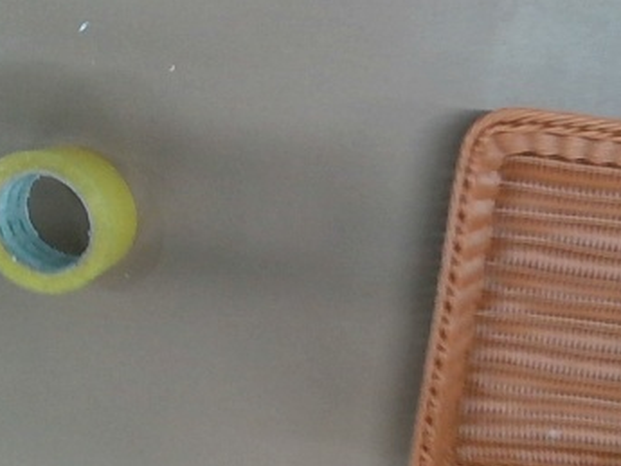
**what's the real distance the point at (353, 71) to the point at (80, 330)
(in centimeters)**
31.3 cm or so.

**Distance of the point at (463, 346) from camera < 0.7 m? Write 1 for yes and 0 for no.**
1

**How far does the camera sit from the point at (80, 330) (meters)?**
I'd estimate 0.608 m.

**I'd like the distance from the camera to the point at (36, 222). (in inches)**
I'd estimate 22.9 in.

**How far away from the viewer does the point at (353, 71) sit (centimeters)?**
Around 53.0 cm.

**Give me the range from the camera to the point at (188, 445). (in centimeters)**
Roughly 61.2 cm.

